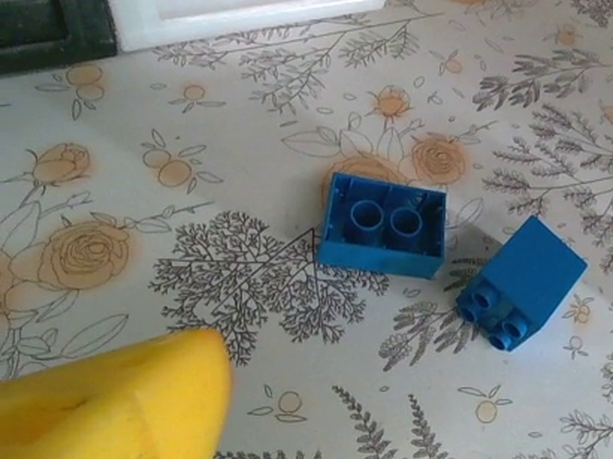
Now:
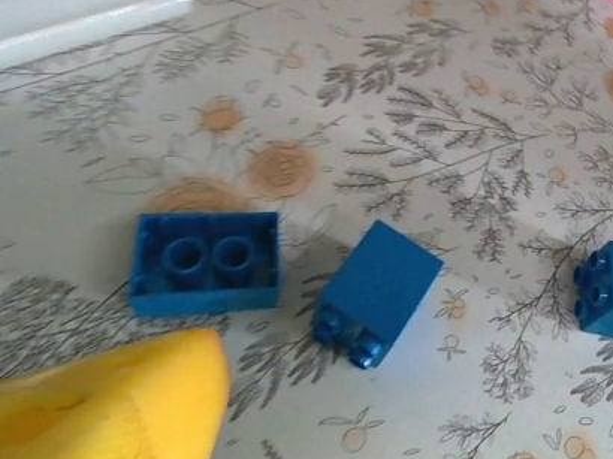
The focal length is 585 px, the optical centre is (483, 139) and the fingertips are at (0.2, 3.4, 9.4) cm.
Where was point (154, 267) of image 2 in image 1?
[340, 220]
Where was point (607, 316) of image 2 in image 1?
out of view
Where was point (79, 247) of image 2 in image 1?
[274, 193]
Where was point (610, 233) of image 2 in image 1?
out of view
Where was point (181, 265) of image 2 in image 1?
[362, 223]
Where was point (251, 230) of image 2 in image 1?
[421, 205]
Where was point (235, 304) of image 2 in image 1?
[398, 267]
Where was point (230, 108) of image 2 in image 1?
[400, 98]
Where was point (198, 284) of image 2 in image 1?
[373, 243]
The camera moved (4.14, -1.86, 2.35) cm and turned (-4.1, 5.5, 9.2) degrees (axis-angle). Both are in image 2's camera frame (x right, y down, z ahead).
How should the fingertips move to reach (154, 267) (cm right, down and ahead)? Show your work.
Match in image 1: (340, 220)
Lens distortion: small
Without the rotation = (340, 220) rotated by (4.1, -5.5, -9.2) degrees = (293, 206)
Shift in x = 293 - 154 = 139 px
Pixels from centre = 293 - 483 = -190 px
Depth = (focal length · move right - pixels from centre · move ahead) / shift = (585 · 4.14 - (-190) · 2.35) / 139 = (2421.9 - (-446.5)) / 139 = 2868.4 / 139 = 20.6 cm
Right of the camera = (x - centre x) · depth / focal length = (154 - 483) · 20.6 / 585 = -11.6 cm
Down from the camera = (y - centre y) · depth / focal length = (267 - 139) · 20.6 / 585 = 4.5 cm
Offset = (right, down, depth) - fingertips = (-11.6, 4.5, 20.6) - (0.2, 3.4, 9.4) = (-11.8, 1.1, 11.2) cm
Would the fingertips close on that exact spot? no
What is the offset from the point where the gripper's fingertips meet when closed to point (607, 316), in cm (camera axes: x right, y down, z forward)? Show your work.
Match in image 1: out of view, so can't triangulate
Estimated depth ≈ 24.6 cm
Right of the camera = (x - centre x) · depth / focal length = (607 - 483) · 24.6 / 585 = 5.2 cm
Down from the camera = (y - centre y) · depth / focal length = (316 - 139) · 24.6 / 585 = 7.4 cm
Offset = (right, down, depth) - fingertips = (5.2, 7.4, 24.6) - (0.2, 3.4, 9.4) = (5.0, 4.0, 15.2) cm
Would the fingertips close on that exact spot? no
